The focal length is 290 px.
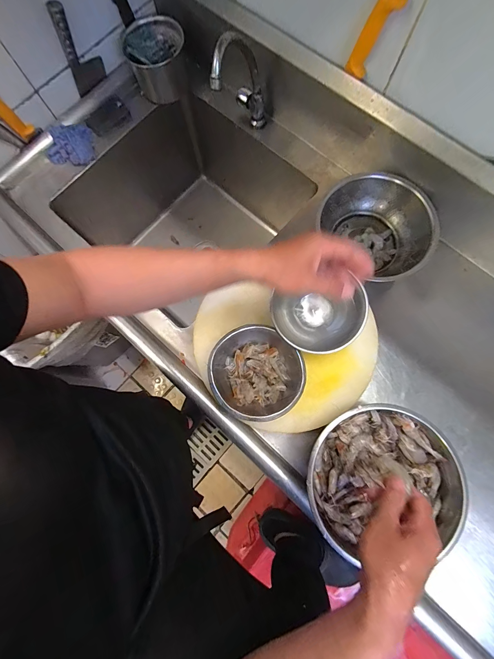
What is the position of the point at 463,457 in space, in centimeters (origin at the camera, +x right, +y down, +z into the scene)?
(44.4, 26.3, 59.0)

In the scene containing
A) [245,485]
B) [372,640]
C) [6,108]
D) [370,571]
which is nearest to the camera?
[372,640]

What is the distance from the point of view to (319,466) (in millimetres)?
499

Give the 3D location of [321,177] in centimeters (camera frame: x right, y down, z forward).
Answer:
(18.6, -37.9, 71.8)

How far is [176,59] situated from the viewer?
2.234ft

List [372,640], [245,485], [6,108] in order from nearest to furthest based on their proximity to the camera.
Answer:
[372,640] < [6,108] < [245,485]

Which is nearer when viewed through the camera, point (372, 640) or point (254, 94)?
point (372, 640)

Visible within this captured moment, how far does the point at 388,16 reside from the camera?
17.79 inches

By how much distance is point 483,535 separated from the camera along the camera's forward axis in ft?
1.861

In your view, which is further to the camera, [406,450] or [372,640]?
[406,450]

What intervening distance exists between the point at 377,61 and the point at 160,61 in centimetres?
50.3

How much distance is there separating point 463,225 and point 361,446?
0.550 m

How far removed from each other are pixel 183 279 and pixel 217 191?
2.656ft

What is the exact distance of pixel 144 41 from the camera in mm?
695

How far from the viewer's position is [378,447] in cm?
51.2

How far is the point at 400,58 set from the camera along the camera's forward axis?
497 mm

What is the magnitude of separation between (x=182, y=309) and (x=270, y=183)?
21.41 inches

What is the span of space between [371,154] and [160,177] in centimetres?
59.1

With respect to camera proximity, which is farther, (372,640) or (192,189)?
(192,189)

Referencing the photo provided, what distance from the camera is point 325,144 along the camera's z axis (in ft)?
2.350

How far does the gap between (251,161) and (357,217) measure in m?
0.463

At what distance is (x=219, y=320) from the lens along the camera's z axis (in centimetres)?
59.6

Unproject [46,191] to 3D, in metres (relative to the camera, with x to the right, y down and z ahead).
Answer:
(-0.504, -0.346, 0.723)
